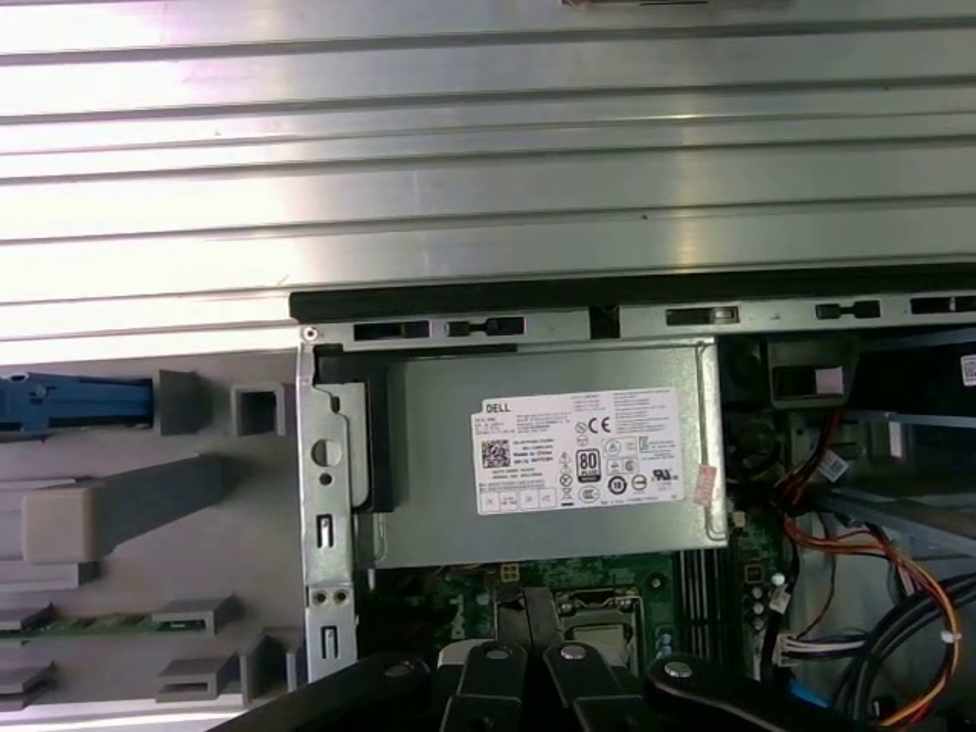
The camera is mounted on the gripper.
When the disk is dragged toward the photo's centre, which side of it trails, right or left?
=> left
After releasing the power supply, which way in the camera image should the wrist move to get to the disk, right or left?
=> left
